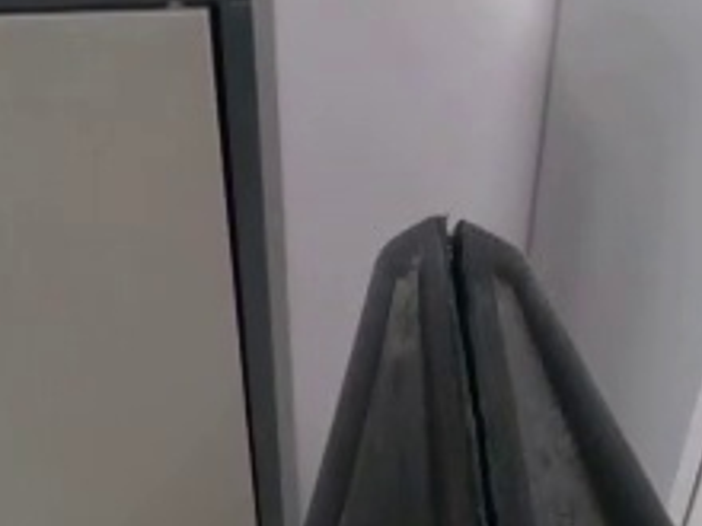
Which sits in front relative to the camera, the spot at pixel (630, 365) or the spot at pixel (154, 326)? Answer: spot at pixel (154, 326)
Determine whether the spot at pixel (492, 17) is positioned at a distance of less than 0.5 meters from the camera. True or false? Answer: false
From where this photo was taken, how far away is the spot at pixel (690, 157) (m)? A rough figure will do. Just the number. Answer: 0.40
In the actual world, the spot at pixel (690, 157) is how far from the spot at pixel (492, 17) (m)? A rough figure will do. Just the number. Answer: 0.23
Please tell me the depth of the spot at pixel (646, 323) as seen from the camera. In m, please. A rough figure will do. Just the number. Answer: 0.46
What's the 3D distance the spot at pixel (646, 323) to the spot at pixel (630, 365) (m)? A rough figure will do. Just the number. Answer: 0.03
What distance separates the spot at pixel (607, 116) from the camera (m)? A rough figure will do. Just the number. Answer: 0.51
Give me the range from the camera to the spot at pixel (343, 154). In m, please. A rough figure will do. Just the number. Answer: 0.65
